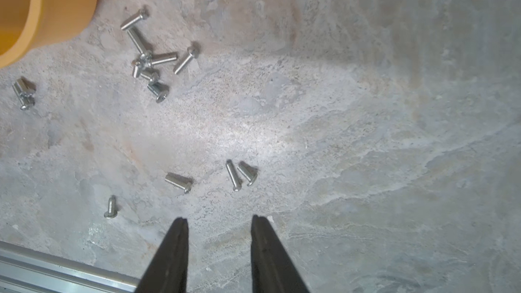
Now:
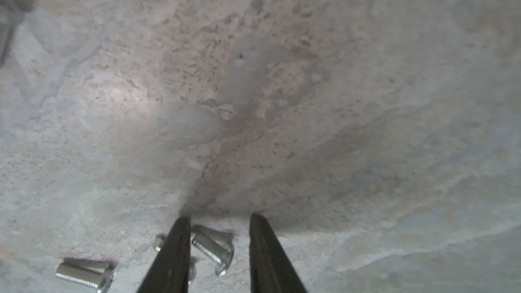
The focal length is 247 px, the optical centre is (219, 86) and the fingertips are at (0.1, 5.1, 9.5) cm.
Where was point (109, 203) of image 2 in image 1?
[202, 141]
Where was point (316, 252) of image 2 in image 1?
[299, 189]
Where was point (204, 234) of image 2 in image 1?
[243, 167]
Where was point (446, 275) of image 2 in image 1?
[372, 219]
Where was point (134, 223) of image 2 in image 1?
[210, 154]
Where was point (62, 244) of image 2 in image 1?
[171, 163]
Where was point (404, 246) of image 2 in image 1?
[346, 192]
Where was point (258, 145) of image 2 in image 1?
[274, 119]
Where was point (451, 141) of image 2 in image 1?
[359, 130]
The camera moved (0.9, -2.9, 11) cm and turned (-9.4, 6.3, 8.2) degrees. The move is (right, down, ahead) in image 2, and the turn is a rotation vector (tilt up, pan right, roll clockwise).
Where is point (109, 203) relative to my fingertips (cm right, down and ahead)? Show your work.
Same point in image 1: (202, 141)
Lens distortion: small
With the camera's turn undone = (202, 141) rotated by (9.4, -6.3, -8.2) degrees = (180, 104)
Disparity in y = 104 - 203 = -99 px
Pixels from centre = 104 - 86 = 18 px
Depth = (focal length * move down - pixels from centre * move ahead) / disparity = (247 * (-2.9) - 18 * 11) / (-99) = (-716.3 - 198) / (-99) = -914.3 / (-99) = 9.2 cm
Right of the camera: about -4.1 cm
Down from the camera: about 4.0 cm
From the fingertips = (right, down, depth) - fingertips = (-4.1, 4.0, 9.2) - (0.1, 5.1, 9.5) = (-4.2, -1.1, -0.3) cm
Is that point where the fingertips would close? maybe
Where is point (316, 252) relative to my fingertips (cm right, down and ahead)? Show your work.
Same point in image 1: (299, 189)
Lens distortion: small
With the camera's turn undone = (299, 189) rotated by (9.4, -6.3, -8.2) degrees = (277, 132)
Disparity in y = 132 - 252 = -120 px
Pixels from centre = 132 - 86 = 46 px
Depth = (focal length * move down - pixels from centre * move ahead) / disparity = (247 * (-2.9) - 46 * 11) / (-120) = (-716.3 - 506) / (-120) = -1222.3 / (-120) = 10.2 cm
Right of the camera: about 4.0 cm
Down from the camera: about 6.4 cm
From the fingertips = (right, down, depth) - fingertips = (4.0, 6.4, 10.2) - (0.1, 5.1, 9.5) = (3.9, 1.3, 0.7) cm
Is that point where the fingertips would close? maybe
